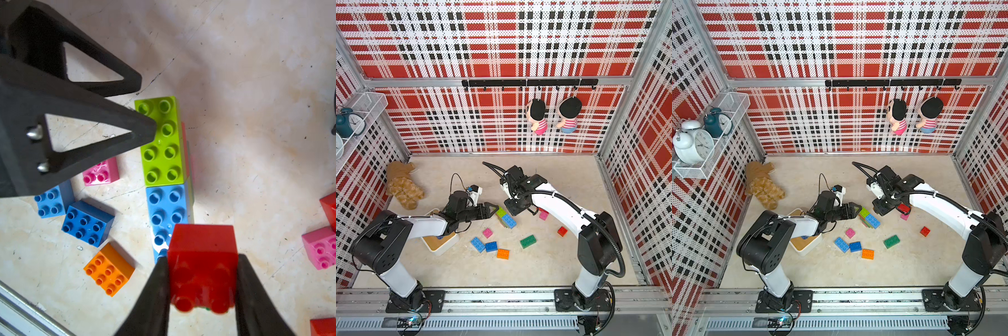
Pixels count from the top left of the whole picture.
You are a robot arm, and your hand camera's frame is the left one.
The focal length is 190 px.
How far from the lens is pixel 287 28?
0.598 ft

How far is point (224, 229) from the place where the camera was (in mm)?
90

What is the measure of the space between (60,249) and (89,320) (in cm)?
10.0

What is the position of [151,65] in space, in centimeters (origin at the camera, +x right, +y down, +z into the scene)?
(-1.6, -10.9, 22.0)

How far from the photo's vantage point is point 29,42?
0.444 ft

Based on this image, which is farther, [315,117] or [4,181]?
[315,117]

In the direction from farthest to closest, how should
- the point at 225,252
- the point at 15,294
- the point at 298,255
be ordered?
the point at 15,294
the point at 298,255
the point at 225,252

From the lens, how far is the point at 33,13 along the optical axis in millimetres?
141

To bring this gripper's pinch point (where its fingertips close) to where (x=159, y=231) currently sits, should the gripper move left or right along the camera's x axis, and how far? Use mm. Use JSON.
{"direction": "left", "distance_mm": 23}

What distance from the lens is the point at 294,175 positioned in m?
0.198

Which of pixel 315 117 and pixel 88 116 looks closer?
pixel 88 116

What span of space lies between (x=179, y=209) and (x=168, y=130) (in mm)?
59

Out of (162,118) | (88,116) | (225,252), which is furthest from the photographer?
(162,118)

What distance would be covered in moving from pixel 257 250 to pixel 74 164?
0.212m

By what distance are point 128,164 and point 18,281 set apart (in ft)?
0.721

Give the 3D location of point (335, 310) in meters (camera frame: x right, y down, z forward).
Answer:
(0.208, 0.166, 0.204)

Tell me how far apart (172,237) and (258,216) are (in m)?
0.164

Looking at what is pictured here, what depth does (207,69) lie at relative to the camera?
207 millimetres

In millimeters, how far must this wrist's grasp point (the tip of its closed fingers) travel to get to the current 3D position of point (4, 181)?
111

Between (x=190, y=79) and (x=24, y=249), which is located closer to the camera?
(x=190, y=79)

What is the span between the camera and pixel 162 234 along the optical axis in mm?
151

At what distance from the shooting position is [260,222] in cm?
21.3

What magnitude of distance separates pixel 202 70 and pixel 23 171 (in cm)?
18.1

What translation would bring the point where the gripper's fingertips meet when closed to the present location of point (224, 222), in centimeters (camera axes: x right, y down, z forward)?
(5.3, 1.3, 12.9)

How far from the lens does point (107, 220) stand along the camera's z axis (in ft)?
0.786

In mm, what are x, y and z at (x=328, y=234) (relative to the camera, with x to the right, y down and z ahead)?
(178, 69, 183)

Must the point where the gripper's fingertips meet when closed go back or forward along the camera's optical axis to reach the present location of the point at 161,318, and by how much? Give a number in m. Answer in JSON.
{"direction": "back", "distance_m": 0.026}
